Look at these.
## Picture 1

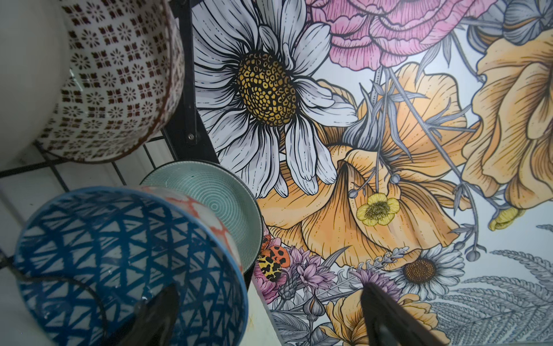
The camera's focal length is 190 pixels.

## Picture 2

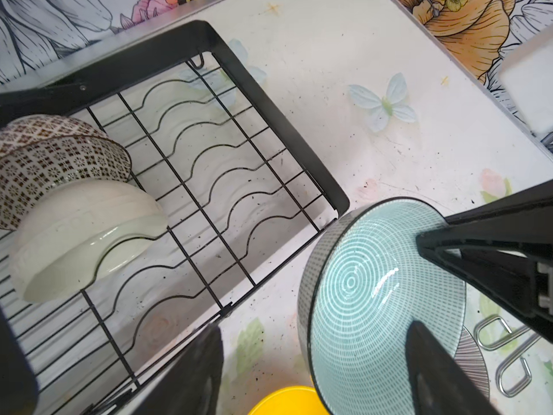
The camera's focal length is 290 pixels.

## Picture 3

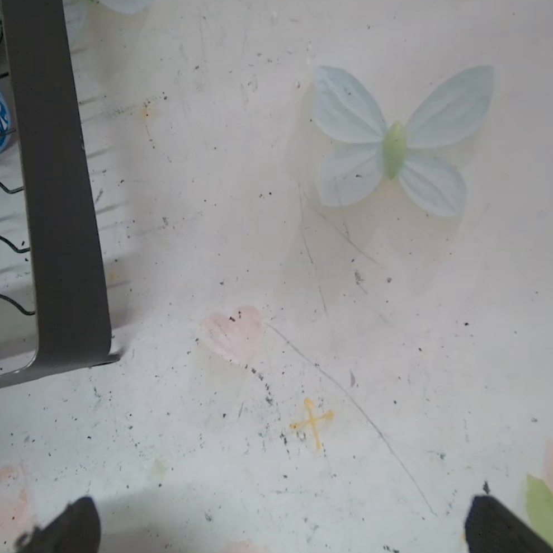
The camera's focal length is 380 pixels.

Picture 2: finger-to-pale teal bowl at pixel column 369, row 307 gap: 109 mm
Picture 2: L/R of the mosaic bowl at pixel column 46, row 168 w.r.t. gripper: left
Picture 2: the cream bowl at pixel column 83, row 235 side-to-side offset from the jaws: 166 mm left
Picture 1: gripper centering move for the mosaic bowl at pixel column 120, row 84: 112 mm left and 85 mm up
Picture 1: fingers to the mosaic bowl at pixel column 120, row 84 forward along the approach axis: 102 mm
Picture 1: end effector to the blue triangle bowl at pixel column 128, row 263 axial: 40 mm
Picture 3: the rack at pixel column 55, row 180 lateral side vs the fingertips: left
